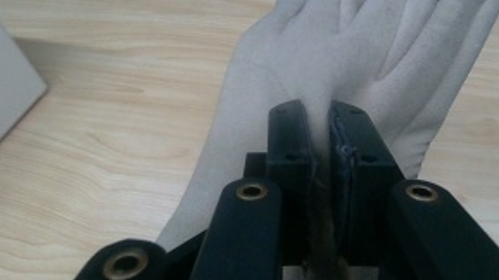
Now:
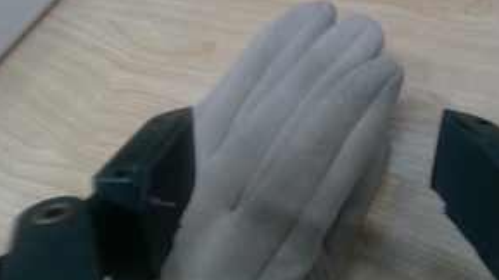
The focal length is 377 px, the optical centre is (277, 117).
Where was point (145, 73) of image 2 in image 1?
[133, 174]
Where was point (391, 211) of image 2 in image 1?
hidden
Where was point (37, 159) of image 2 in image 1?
[44, 254]
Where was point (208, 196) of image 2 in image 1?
hidden
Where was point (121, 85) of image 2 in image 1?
[113, 185]
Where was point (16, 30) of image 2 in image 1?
out of view
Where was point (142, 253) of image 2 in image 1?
on the gripper
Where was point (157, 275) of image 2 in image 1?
on the gripper
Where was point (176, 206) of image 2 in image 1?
on the gripper
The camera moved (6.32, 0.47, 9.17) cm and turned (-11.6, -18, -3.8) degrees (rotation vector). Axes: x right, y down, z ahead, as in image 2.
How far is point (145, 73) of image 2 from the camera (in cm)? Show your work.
Same point in image 1: (133, 174)
Lens distortion: small
Without the rotation = (133, 174) rotated by (11.6, 18, 3.8) degrees = (258, 90)
Parallax in x = 258 − 145 = 113 px
Pixels from centre = 258 − 277 = -19 px
Depth = (focal length × move right − pixels from centre × move ahead) / parallax = (377 × 6.32 − (-19) × 9.17) / 113 = (2382.64 − (-174.23)) / 113 = 2556.87 / 113 = 22.6 cm
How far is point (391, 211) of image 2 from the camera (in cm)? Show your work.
Same point in image 1: hidden, so can't triangulate
Depth by eye ≈ 14.3 cm
